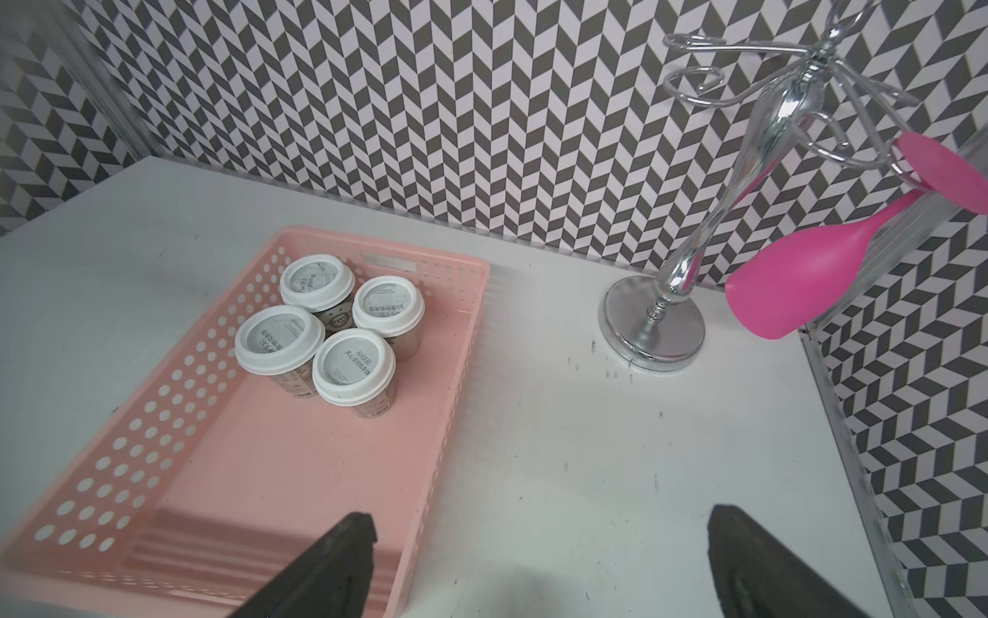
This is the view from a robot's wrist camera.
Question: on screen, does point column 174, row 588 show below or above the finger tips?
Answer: Below

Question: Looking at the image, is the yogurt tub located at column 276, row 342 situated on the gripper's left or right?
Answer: Left

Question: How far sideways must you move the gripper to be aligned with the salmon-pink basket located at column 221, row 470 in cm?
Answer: Left: 28.6 cm

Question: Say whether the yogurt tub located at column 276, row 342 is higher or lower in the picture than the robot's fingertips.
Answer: Higher

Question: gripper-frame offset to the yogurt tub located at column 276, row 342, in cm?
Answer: Left: 24.1 cm; down: 7.7 cm; forward: 22.8 cm

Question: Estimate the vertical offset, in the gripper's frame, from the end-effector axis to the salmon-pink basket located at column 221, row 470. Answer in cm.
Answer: Down: 17.4 cm

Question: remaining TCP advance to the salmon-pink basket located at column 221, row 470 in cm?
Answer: Around 16.9 cm

